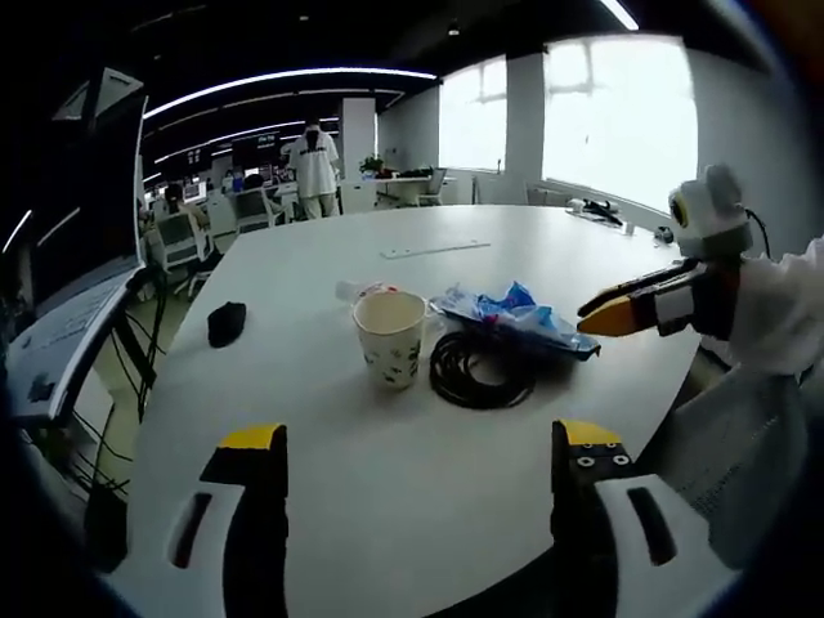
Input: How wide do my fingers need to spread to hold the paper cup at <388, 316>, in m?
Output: About 0.054 metres.
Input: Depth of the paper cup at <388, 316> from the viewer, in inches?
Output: Roughly 11.0 inches.
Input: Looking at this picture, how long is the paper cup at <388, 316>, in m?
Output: It comes to about 0.096 metres.
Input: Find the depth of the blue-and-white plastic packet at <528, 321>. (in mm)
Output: Roughly 256 millimetres from the viewpoint.
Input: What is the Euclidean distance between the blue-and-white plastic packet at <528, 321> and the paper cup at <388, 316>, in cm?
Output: Roughly 14.3 centimetres in a straight line.
